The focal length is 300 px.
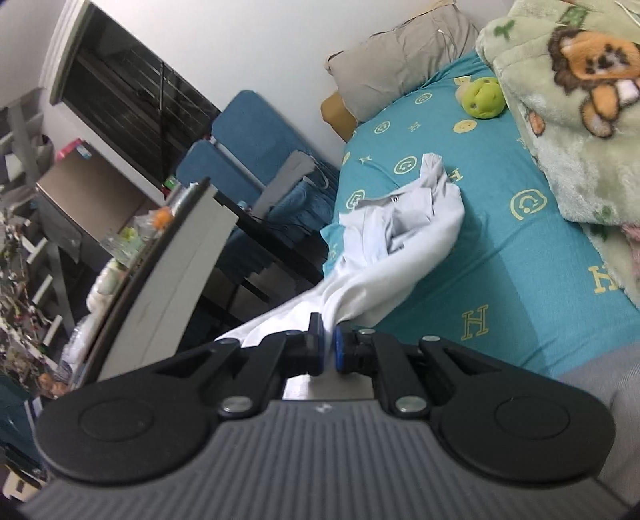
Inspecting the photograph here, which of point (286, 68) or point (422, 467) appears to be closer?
point (422, 467)

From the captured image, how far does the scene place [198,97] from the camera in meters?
1.523

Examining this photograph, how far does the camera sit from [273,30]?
3.774 feet

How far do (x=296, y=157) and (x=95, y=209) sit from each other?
149.4 centimetres

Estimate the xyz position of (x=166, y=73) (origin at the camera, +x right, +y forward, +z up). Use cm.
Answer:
(-99.0, 142.5, 109.9)

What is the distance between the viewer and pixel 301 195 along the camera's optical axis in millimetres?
1285

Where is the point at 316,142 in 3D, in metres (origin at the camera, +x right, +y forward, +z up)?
(-0.049, 1.573, 0.594)

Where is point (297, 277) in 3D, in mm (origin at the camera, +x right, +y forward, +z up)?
(-162, 1719, -161)

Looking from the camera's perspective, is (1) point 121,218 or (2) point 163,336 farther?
(1) point 121,218

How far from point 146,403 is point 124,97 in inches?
92.37

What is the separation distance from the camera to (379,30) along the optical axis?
108.5 centimetres

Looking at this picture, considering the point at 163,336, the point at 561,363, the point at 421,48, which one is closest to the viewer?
the point at 561,363

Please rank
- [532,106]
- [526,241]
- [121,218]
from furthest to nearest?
[121,218]
[526,241]
[532,106]

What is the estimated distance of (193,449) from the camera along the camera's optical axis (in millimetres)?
40

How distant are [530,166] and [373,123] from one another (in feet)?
2.664

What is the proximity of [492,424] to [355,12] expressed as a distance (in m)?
1.509

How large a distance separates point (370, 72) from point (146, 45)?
4.379 ft

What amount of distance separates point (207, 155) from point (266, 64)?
666 mm

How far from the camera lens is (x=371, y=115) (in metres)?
1.213

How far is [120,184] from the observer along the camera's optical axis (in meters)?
1.862

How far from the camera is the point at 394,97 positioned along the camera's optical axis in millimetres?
1119

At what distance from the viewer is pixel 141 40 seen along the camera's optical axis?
46.35 inches

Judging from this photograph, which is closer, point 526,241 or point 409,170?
point 526,241
